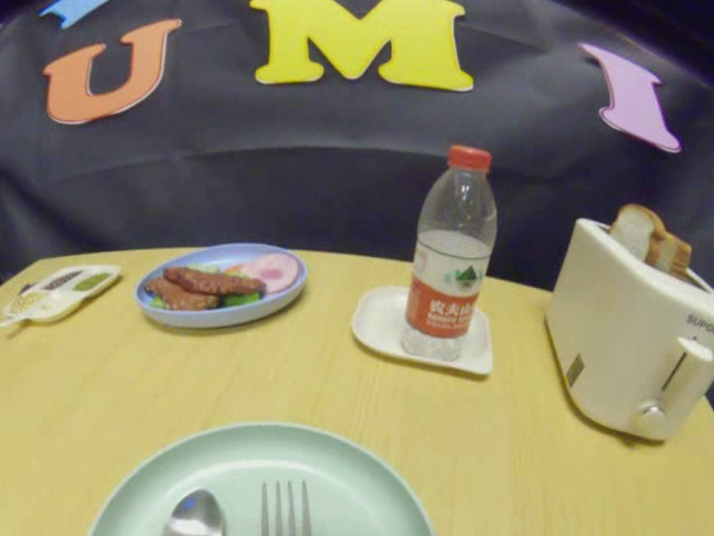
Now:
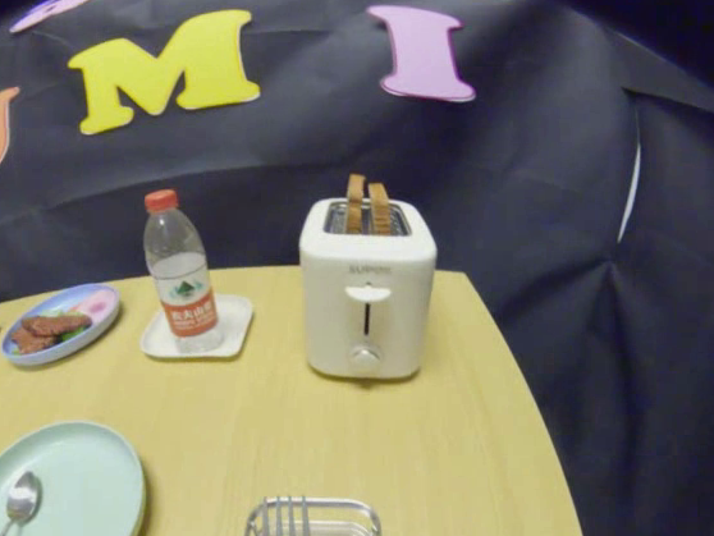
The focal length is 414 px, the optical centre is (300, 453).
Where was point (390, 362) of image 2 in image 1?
[666, 424]
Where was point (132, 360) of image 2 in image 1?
[339, 349]
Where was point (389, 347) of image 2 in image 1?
[672, 407]
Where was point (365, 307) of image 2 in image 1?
[678, 361]
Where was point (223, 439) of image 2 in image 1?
[503, 485]
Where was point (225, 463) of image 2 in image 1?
[513, 521]
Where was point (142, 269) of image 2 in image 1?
[307, 243]
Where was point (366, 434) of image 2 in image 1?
[638, 500]
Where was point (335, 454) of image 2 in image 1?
[618, 522]
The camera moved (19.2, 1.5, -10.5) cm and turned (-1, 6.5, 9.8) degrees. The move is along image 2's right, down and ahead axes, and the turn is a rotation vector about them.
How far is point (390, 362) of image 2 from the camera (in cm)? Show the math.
Same point in image 1: (666, 424)
Lens distortion: too large to triangulate
Depth by eye ≈ 39.9 cm
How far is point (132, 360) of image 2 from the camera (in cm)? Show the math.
Same point in image 1: (339, 349)
Lens distortion: too large to triangulate
Depth by eye ≈ 49.1 cm
